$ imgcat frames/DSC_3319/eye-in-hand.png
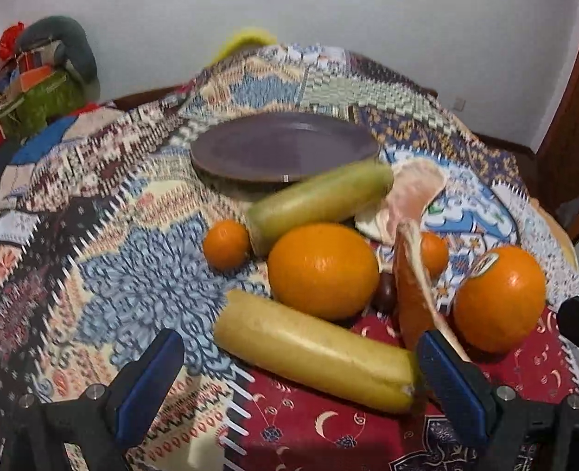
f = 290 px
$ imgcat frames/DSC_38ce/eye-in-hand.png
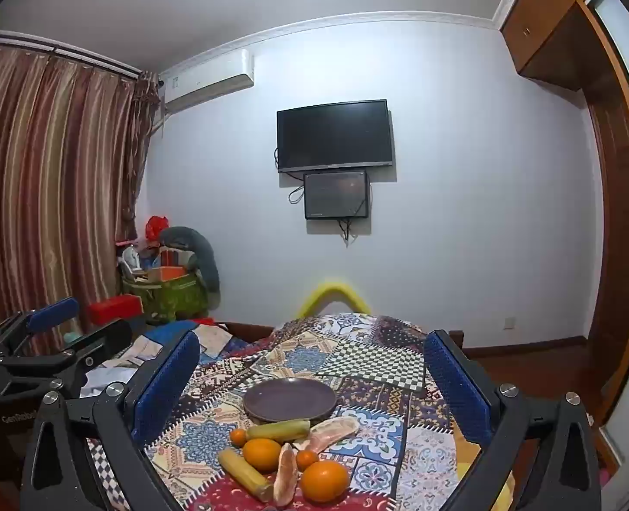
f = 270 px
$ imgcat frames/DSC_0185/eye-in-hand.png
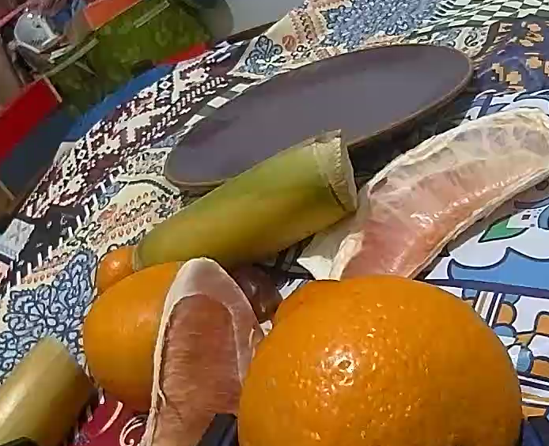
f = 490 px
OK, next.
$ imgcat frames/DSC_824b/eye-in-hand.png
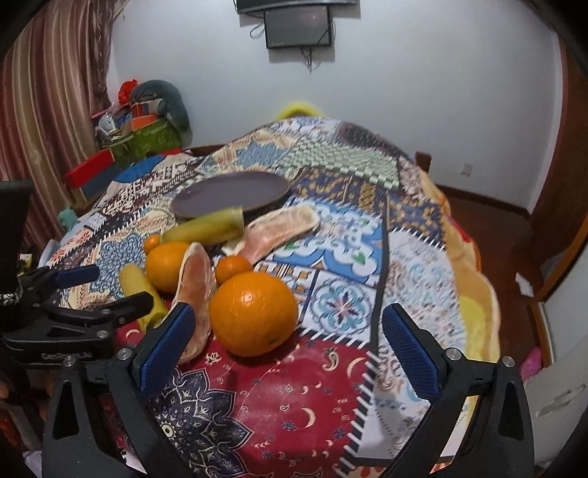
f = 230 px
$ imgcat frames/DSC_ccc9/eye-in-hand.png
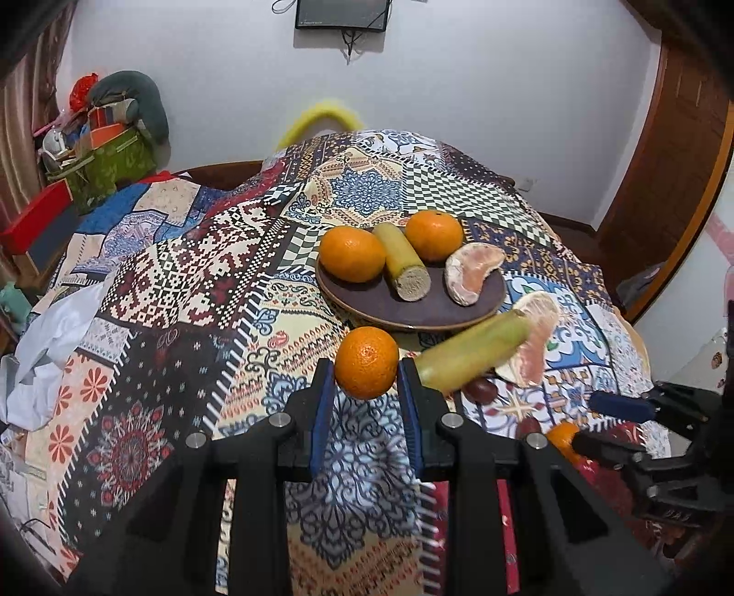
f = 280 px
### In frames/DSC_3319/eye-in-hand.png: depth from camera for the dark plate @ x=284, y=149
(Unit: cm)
28.2 cm

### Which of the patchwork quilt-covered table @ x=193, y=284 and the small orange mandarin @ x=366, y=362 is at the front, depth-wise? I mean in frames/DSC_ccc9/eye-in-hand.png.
The small orange mandarin

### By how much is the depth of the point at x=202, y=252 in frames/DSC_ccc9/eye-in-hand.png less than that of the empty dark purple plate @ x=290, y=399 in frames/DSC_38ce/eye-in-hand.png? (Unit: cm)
24.3 cm

